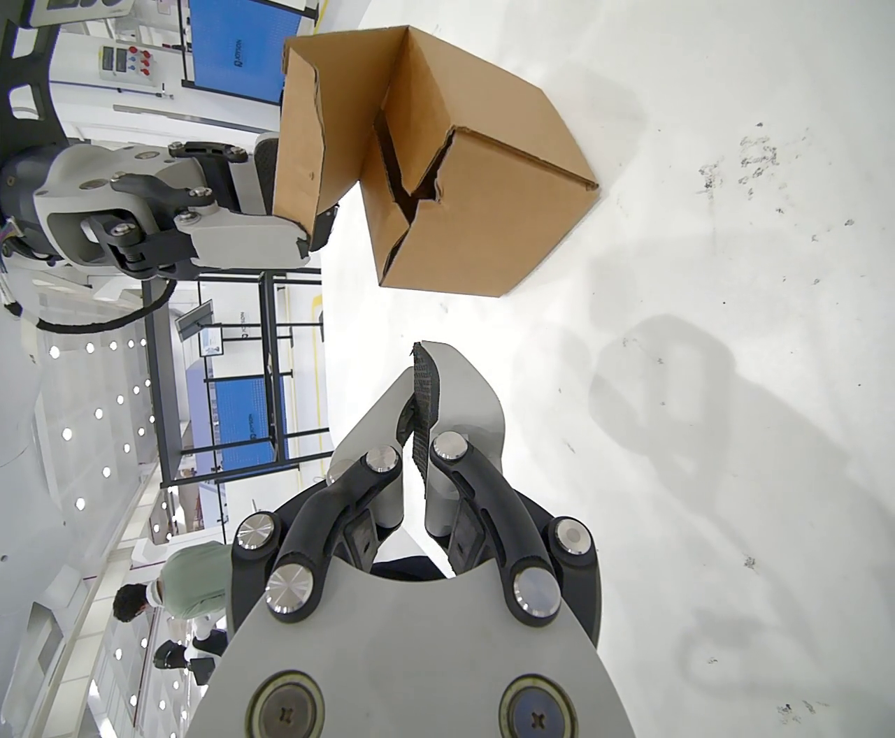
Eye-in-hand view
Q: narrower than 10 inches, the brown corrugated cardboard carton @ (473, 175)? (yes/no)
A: Yes.
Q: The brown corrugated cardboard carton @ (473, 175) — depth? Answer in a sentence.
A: The brown corrugated cardboard carton @ (473, 175) is at a depth of 0.126 meters.
